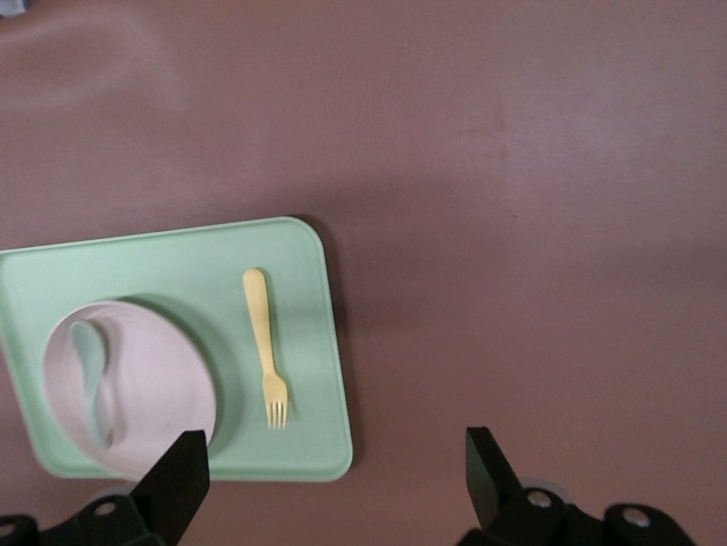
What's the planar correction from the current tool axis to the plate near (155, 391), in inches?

It's 8.3 in to the left and 3.9 in down.

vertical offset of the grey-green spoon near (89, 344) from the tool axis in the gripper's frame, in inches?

It's 1.7 in down in the gripper's frame.

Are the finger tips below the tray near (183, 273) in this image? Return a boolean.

True.

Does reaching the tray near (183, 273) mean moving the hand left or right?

I'd say left.

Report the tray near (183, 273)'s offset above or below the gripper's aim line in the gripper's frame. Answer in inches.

For the arm to point straight at the tray near (183, 273), its up/down shift in the gripper's own frame is 1.2 in up.

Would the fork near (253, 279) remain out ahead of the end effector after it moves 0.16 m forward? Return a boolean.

True

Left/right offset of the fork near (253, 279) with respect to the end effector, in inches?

It's 3.6 in to the left.

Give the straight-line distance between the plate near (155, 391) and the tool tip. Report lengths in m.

Approximately 0.372 m.

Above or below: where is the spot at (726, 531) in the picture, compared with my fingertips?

The spot at (726, 531) appears below the fingertips in the picture.

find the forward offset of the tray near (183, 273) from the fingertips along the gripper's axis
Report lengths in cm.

About 27.3 cm along the axis.

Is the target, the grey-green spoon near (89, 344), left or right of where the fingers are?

Hmm, left.

